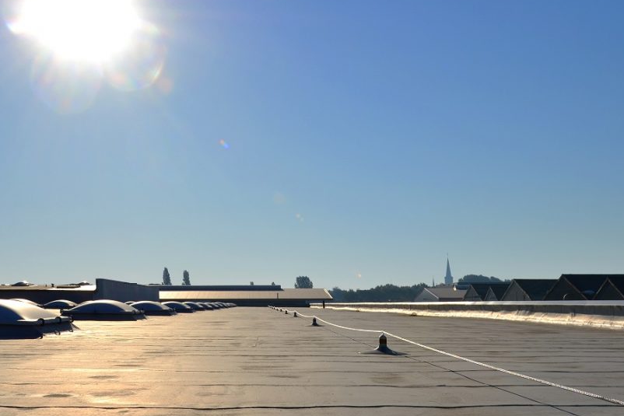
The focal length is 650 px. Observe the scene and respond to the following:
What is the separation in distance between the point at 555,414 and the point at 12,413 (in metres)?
8.19

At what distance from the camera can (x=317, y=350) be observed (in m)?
21.9

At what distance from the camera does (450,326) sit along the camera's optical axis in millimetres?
40557

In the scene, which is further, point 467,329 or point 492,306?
point 492,306

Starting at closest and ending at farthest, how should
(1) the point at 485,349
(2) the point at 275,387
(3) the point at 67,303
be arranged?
(2) the point at 275,387 < (1) the point at 485,349 < (3) the point at 67,303

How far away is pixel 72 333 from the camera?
29.6m

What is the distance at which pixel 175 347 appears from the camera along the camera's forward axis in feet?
74.7

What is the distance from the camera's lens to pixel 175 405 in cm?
1063

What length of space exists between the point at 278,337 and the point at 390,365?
13067 mm

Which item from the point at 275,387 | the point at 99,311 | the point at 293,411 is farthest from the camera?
the point at 99,311

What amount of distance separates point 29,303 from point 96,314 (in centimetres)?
1558

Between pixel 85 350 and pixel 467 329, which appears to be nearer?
pixel 85 350

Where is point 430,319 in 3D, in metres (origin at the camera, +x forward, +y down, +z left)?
(54.29, 9.44, -9.98)

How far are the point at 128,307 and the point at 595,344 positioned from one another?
36415 millimetres

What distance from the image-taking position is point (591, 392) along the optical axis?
11992 mm

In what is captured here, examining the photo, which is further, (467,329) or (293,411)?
(467,329)

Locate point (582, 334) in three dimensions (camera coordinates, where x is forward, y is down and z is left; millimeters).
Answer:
(28812, 5698, -12133)

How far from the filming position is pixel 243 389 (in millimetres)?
12430

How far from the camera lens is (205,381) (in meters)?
13.6

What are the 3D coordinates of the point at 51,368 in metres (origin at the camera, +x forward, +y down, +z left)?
(15.35, 3.81, 6.14)

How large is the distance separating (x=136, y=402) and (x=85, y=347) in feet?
40.4

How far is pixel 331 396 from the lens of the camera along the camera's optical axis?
11683 mm

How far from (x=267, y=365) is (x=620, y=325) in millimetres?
21485
